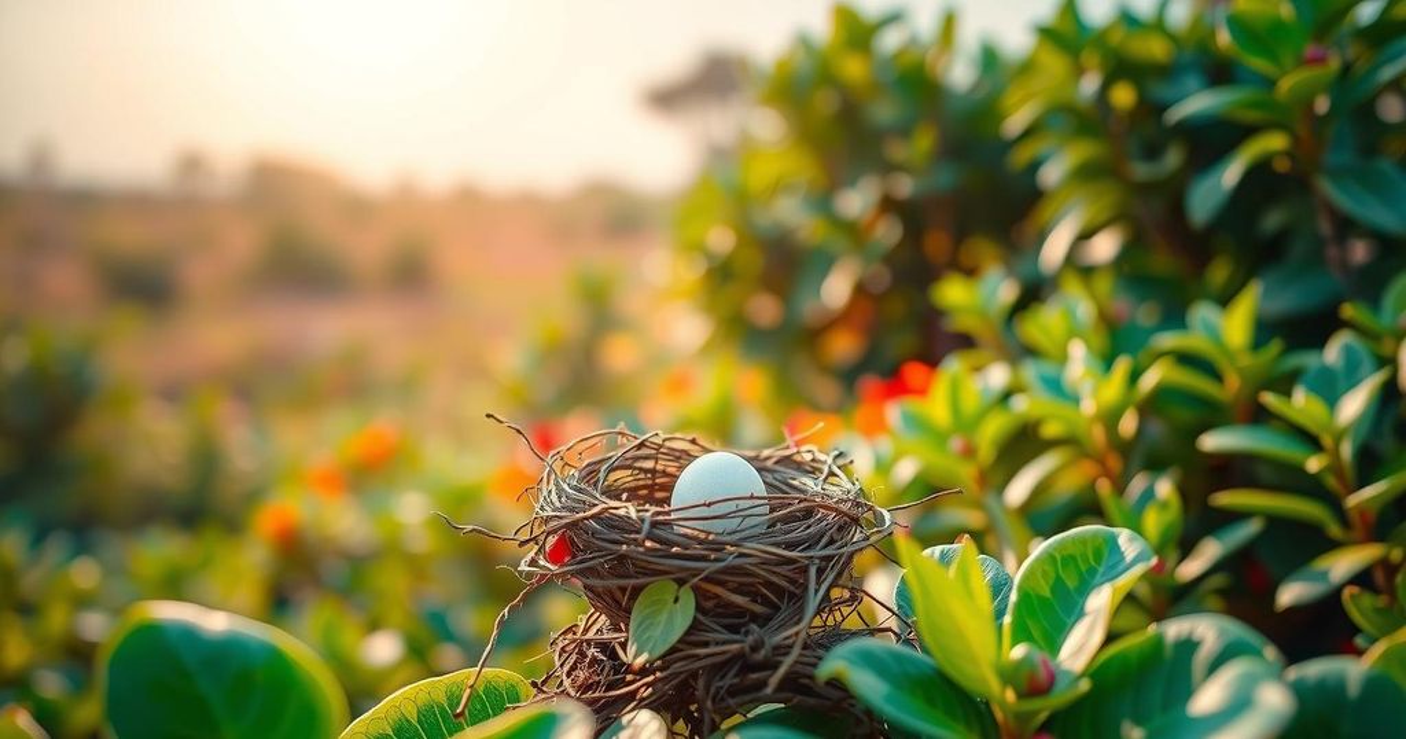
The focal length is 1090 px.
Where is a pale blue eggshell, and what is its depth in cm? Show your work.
Pixel: (720, 486)
Edges: (680, 473), (765, 515)
Span in the image = sqrt((765 - 680)^2 + (515 - 473)^2) = 95 px
Actual span ≈ 2.6 cm
Depth = focal length * actual span / span in the image = 1090 * 2.6 / 95 = 29.8 cm
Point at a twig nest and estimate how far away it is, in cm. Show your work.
Pixel: (703, 530)
Edges: (534, 514), (883, 536)
Span in the image = sqrt((883 - 534)^2 + (536 - 514)^2) = 350 px
Actual span ≈ 9.0 cm
Depth = focal length * actual span / span in the image = 1090 * 9.0 / 350 = 28.0 cm
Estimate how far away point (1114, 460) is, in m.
0.434
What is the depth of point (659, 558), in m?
0.263
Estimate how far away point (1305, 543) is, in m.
0.431
